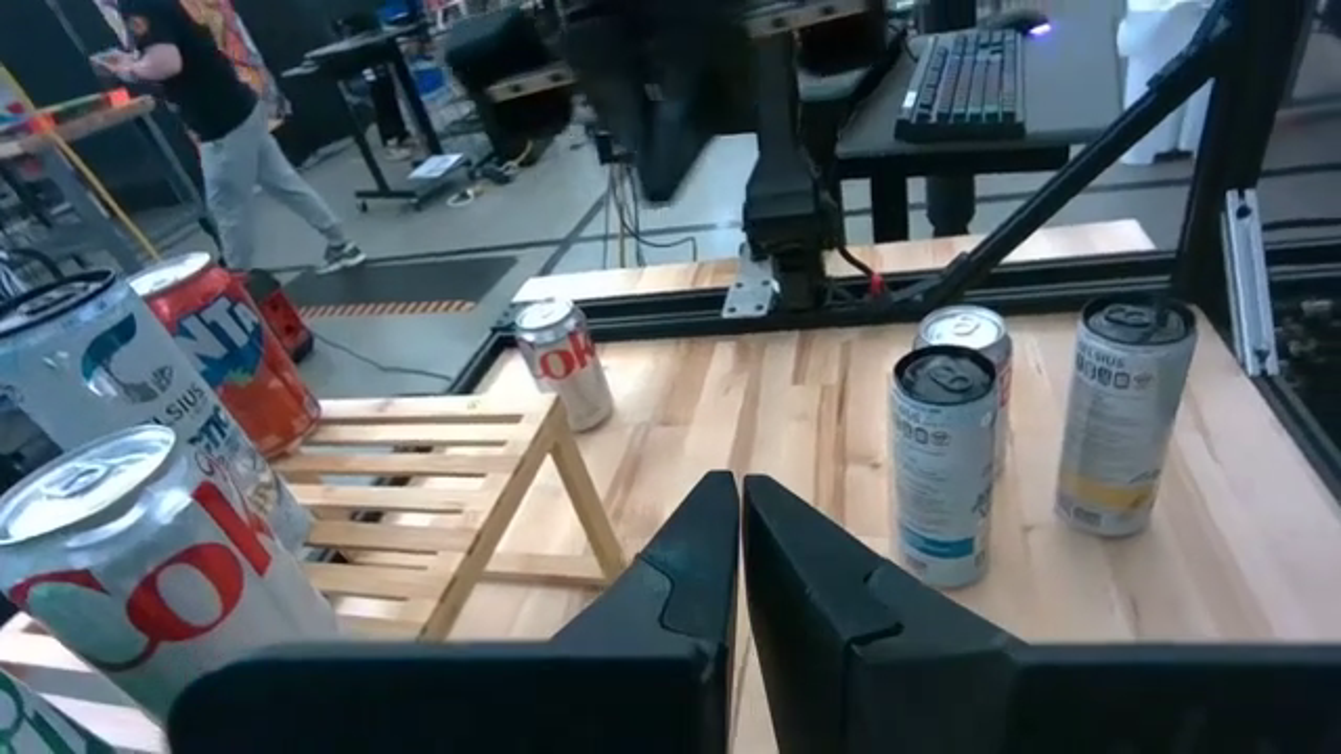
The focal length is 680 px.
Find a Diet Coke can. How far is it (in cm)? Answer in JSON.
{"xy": [151, 572], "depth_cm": 21.1}
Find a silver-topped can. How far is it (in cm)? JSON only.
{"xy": [956, 325], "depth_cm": 45.8}
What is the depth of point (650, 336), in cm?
77.8
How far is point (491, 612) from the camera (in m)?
0.510
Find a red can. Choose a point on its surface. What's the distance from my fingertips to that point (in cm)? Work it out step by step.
Where the fingertips would meet: pixel (739, 502), depth ≈ 11.0 cm
Red can: pixel (198, 300), depth ≈ 37.4 cm
Forward = object depth - fingertip depth = 37.4 - 11.0 = 26.4 cm
Right of the fingertips ≈ -27.6 cm
Down from the fingertips ≈ -6.5 cm
Distance = sqrt(forward^2 + right^2 + down^2) = sqrt(26.4^2 + (-27.6)^2 + (-6.5)^2) = 38.7 cm
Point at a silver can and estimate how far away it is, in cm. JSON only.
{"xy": [1134, 344], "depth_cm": 36.4}
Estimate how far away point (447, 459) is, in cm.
39.0
